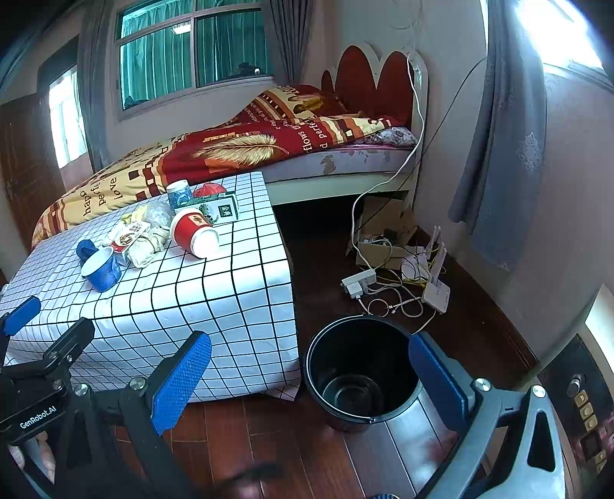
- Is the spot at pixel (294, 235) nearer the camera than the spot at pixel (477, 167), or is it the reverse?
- The spot at pixel (477, 167)
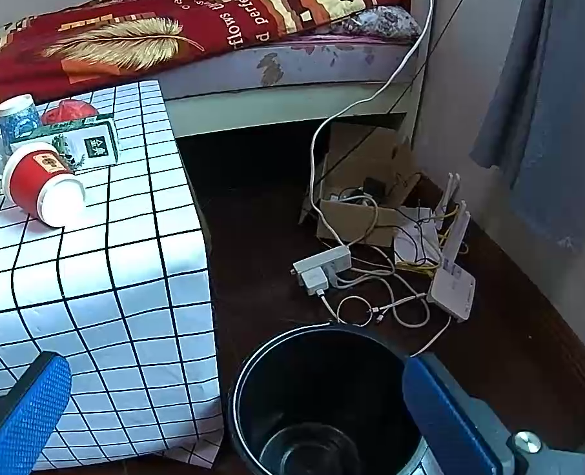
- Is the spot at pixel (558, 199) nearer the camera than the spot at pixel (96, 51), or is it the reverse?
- The spot at pixel (558, 199)
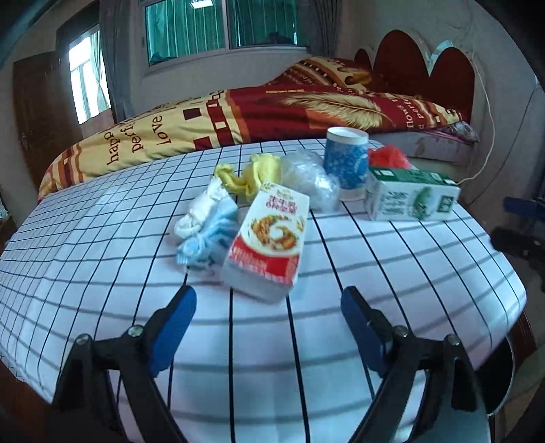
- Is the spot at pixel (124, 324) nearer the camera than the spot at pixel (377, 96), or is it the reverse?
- The spot at pixel (124, 324)
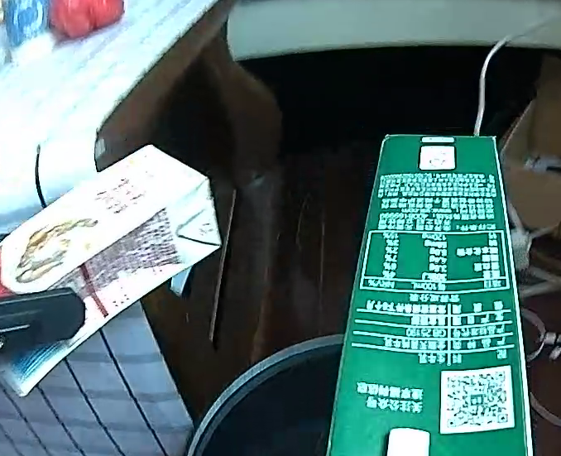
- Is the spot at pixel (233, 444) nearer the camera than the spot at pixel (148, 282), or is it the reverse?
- The spot at pixel (148, 282)
